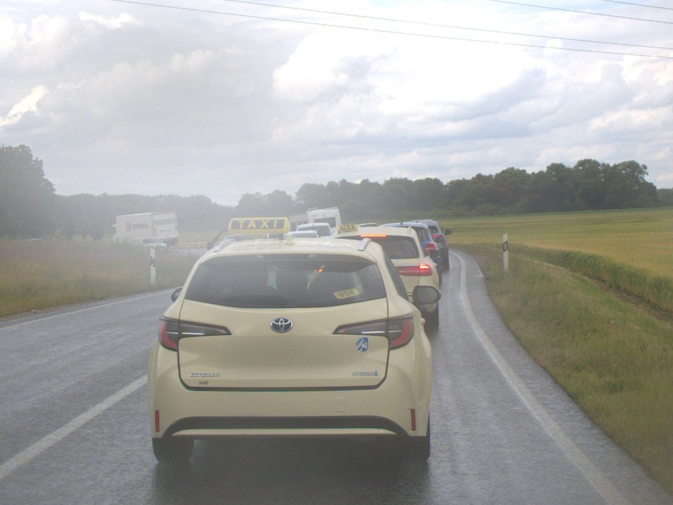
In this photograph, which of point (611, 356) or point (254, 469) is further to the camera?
point (611, 356)

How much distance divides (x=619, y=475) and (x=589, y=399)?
3.80 meters

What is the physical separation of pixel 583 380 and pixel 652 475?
5.73m

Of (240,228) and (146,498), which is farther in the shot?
(240,228)

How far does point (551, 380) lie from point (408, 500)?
693cm

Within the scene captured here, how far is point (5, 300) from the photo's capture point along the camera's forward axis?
105 feet

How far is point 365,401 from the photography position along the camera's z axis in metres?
8.70

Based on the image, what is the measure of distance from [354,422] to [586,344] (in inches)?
400

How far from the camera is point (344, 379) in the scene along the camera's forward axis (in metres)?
8.71

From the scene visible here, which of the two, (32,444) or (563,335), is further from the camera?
(563,335)

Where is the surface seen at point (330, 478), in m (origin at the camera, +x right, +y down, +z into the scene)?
(-0.04, 1.36, 9.32)

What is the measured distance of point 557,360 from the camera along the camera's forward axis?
17237 mm

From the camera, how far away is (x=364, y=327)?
879 centimetres

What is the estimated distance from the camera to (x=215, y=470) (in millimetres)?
9027

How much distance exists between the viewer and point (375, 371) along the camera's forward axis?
8.76 meters

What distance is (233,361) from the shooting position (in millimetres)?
8768

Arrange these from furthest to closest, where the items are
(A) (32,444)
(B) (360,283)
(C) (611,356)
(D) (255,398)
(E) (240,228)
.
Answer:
(C) (611,356)
(A) (32,444)
(E) (240,228)
(B) (360,283)
(D) (255,398)

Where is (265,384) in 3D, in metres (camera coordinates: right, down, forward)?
(-0.40, 0.74, 8.73)

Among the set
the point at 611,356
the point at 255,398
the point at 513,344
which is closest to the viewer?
the point at 255,398

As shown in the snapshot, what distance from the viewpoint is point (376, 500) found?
8.61 m

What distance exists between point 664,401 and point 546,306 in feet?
40.3

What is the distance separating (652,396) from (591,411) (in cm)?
94

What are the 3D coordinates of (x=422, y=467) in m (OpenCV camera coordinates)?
(0.50, 1.25, 9.00)
